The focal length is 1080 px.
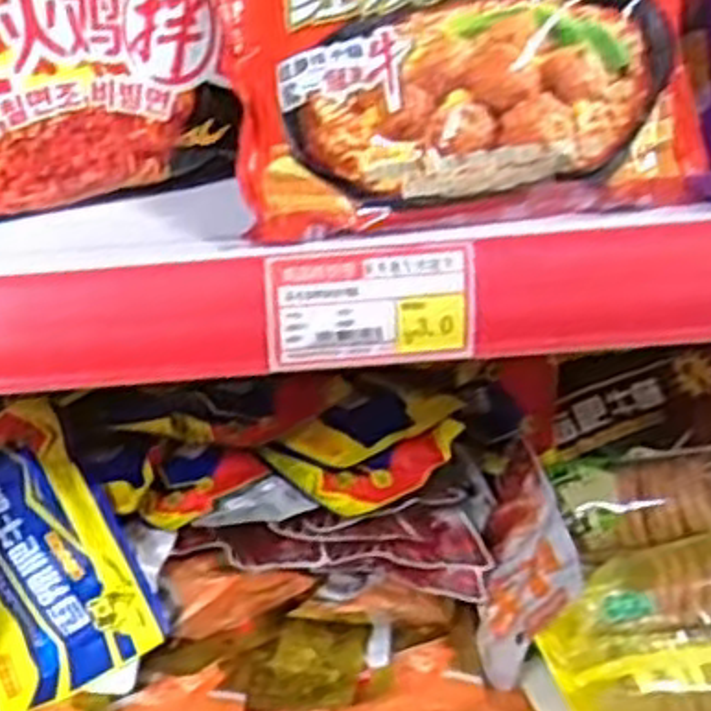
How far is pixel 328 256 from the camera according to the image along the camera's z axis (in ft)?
1.314

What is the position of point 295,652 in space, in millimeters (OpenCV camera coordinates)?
(-31, 161, 571)

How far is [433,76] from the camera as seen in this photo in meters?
0.394

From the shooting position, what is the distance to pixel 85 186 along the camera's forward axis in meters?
0.421

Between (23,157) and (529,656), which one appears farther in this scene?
(529,656)

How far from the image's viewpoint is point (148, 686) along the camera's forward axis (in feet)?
1.790

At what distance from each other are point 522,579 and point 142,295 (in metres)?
0.300

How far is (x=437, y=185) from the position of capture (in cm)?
39.7

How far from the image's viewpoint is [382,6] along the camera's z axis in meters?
0.395

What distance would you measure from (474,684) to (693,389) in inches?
9.71

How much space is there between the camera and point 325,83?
396mm

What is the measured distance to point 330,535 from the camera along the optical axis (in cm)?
59.4

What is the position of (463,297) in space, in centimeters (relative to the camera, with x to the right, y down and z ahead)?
(3.7, -1.9, 40.4)

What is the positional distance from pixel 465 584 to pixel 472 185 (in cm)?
28.3

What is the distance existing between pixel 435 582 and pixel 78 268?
297 millimetres

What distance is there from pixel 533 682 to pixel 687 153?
303 mm

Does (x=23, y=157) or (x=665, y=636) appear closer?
(x=23, y=157)

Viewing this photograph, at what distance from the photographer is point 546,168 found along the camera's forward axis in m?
0.402

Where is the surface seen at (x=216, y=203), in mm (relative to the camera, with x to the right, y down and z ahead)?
(-55, -58, 432)

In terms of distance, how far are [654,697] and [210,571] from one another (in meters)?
0.242
